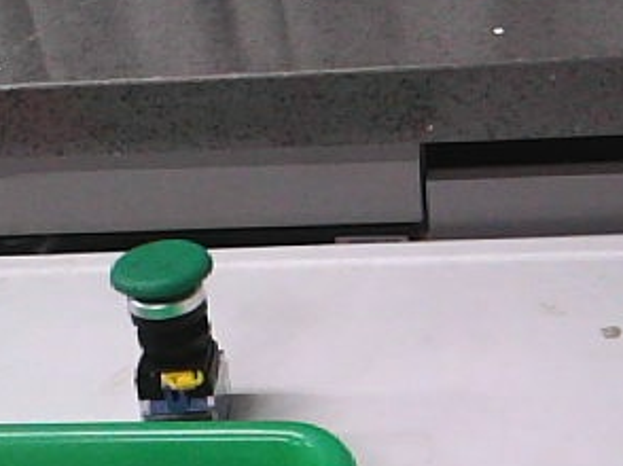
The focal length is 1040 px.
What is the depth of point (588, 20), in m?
0.541
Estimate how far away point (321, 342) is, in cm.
48.0
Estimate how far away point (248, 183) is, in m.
0.558
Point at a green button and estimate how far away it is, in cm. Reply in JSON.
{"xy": [162, 270], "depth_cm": 38.9}
